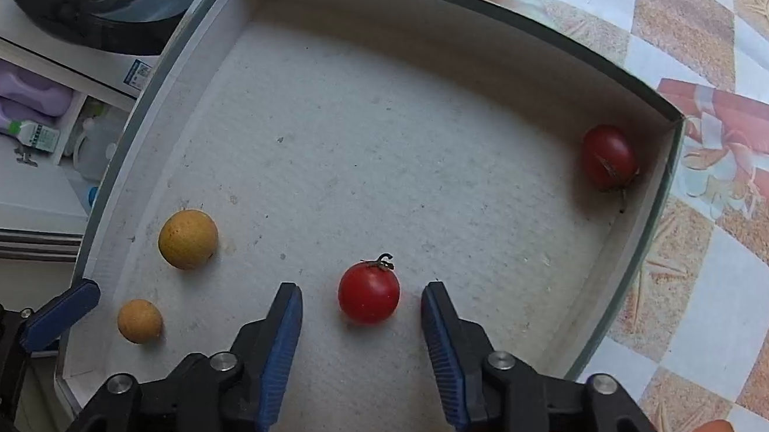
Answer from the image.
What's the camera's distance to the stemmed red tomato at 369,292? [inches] Close to 5 inches.
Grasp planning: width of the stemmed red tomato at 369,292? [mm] 22 millimeters, roughly.
